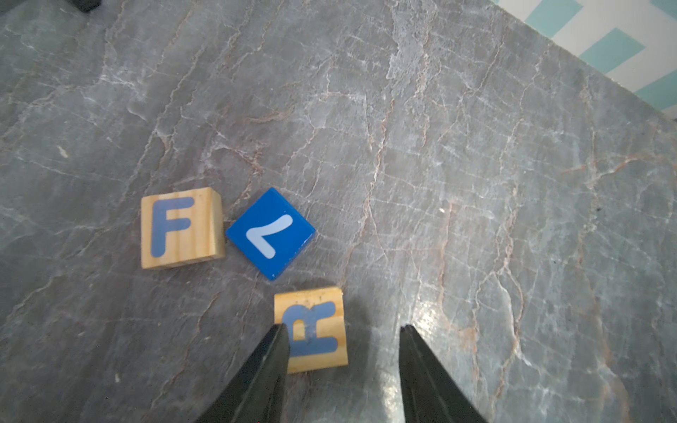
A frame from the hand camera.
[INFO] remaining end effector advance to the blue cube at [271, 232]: 2.9 cm
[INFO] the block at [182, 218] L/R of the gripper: left
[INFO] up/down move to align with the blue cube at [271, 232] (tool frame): 2.9 cm up
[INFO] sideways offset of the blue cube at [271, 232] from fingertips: 3.2 cm to the left
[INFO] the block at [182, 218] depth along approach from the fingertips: 2.9 cm
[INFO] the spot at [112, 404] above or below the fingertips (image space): below
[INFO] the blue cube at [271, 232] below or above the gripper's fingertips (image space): above
